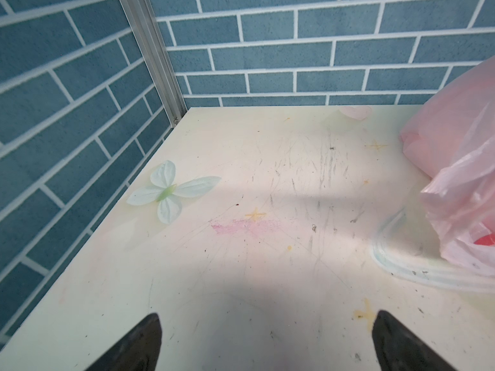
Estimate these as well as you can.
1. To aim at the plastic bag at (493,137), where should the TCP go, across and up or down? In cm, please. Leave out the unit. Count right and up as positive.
13.9, 5.9
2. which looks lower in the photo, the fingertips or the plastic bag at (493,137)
the fingertips
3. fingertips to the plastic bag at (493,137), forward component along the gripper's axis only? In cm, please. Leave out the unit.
6.8
